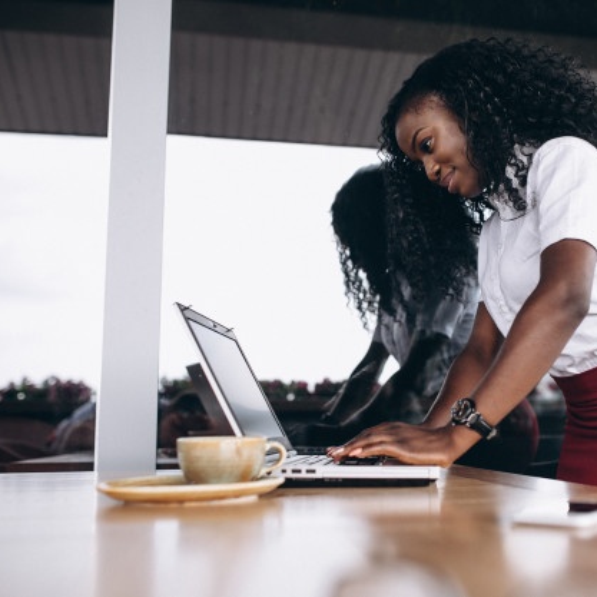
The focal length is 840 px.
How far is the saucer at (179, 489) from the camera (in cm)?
94.8
